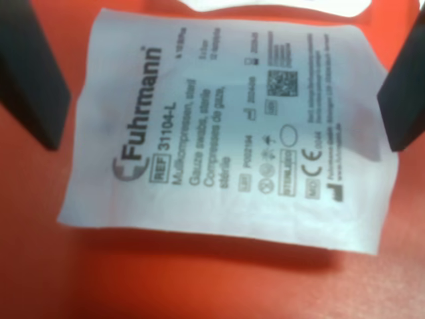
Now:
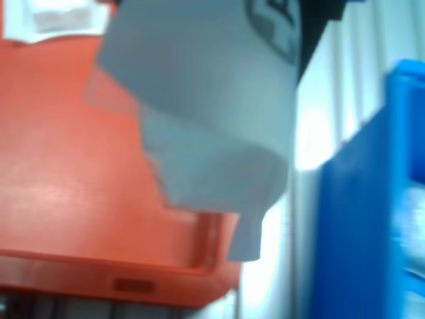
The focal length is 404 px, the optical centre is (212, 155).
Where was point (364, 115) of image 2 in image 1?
out of view
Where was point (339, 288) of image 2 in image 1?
out of view
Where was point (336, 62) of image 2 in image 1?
out of view
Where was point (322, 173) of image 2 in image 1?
out of view
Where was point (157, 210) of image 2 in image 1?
out of view
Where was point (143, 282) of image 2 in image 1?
out of view
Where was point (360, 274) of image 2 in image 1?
out of view
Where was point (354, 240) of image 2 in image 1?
out of view
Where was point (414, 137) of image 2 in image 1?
out of view
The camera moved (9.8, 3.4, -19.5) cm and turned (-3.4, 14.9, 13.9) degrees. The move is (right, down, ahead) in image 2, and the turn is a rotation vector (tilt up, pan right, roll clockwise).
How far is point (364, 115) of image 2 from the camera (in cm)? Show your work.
Match in image 1: out of view, so can't triangulate
Depth ≈ 35.6 cm
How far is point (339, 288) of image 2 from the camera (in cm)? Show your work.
Match in image 1: out of view, so can't triangulate
Depth ≈ 24.6 cm
